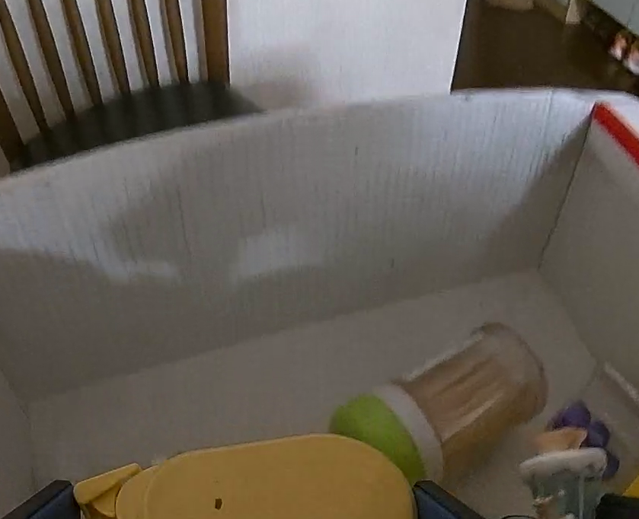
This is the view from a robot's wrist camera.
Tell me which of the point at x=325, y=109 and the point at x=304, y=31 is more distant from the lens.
the point at x=304, y=31
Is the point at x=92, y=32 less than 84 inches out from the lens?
yes
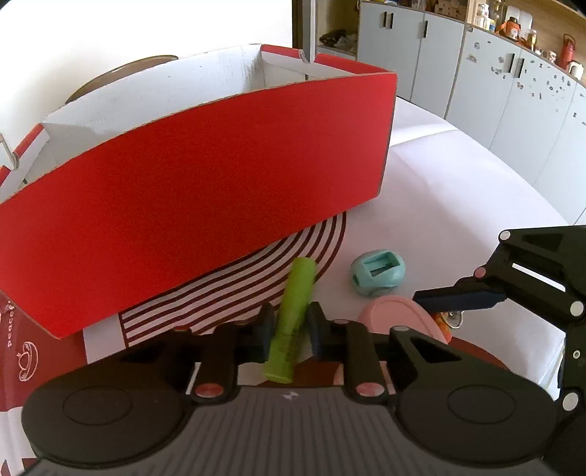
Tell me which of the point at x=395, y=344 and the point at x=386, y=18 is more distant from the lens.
the point at x=386, y=18
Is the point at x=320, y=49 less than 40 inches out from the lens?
no
